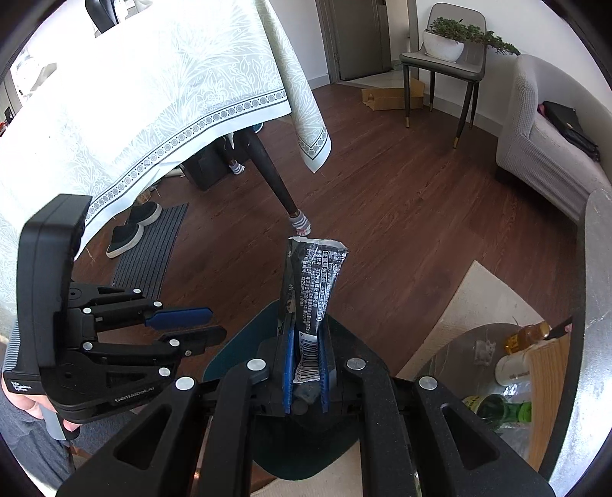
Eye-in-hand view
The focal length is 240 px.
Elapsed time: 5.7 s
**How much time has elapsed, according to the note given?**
5.7 seconds

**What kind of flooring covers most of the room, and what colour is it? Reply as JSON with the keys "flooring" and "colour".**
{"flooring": "wood-look planks", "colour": "dark brown"}

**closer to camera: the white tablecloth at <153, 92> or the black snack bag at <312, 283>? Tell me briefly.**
Going with the black snack bag.

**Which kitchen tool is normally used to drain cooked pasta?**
A colander

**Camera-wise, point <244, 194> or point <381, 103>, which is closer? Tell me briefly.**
That's point <244, 194>.

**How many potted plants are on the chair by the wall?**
There is one potted plant on the chair.

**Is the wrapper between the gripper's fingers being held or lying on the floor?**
It is being held up between the gripper's fingers.

